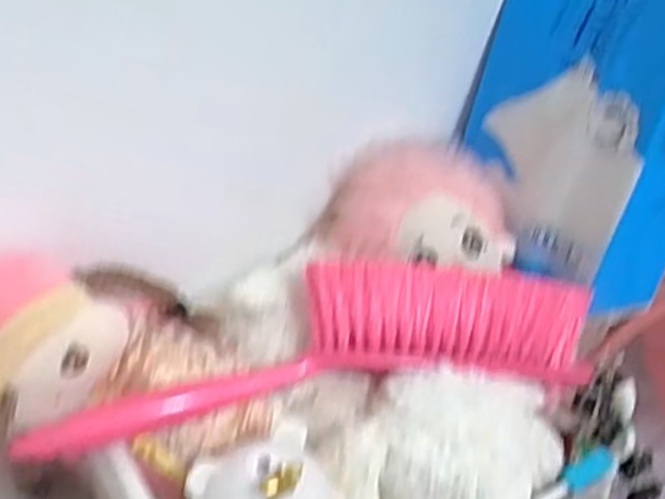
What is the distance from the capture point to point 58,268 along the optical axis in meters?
0.511

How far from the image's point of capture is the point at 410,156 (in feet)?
2.151

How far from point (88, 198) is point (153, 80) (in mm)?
160

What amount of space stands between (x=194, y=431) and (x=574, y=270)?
29.8 centimetres

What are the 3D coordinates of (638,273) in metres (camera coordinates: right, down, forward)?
(0.231, 0.018, 0.639)

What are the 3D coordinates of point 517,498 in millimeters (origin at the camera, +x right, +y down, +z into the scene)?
(117, 158, 537)

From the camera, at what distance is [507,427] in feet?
1.744

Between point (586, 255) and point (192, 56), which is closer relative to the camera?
point (586, 255)

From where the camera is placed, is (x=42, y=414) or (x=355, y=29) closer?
(x=42, y=414)

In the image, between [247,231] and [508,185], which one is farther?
[247,231]

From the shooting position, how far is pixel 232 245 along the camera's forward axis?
100.9 centimetres

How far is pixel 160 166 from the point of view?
3.262ft

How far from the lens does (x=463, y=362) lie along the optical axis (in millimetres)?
562

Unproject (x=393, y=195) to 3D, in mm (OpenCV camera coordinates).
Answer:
(46, -41, 639)

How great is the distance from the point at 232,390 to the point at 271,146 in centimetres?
52.8

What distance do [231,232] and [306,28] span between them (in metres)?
0.275

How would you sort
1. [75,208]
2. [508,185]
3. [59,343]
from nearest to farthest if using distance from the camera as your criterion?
[59,343]
[508,185]
[75,208]

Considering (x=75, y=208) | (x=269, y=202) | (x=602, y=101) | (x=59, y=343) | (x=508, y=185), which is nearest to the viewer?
(x=59, y=343)

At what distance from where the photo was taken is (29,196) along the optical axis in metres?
0.914

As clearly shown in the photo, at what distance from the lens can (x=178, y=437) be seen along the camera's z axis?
55.5cm

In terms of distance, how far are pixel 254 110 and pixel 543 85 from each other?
18.67 inches

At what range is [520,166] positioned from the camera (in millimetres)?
660

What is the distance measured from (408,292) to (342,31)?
594 mm
